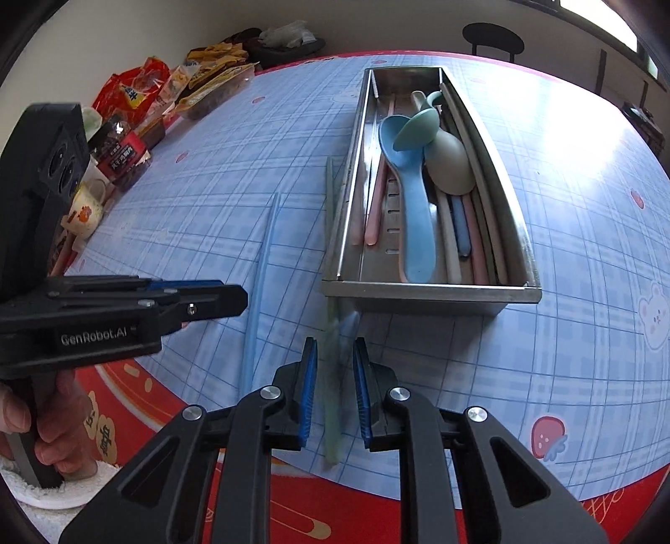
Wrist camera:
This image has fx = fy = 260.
Estimate the camera's range to the tray at pixel (426, 290). In inches, please. -> Approximately 3.8 in.
how far past the spot at pixel (263, 288) is the spot at pixel (148, 264), depth-wise
In inches, please. -> Approximately 2.0 in.
Is a green chopstick visible? Write 1 for yes and 0 for no. -> 1
Measure the spot at pixel (472, 361) to the blue chopstick at pixel (262, 268), straight line. In inches, please. -> Approximately 5.6 in.
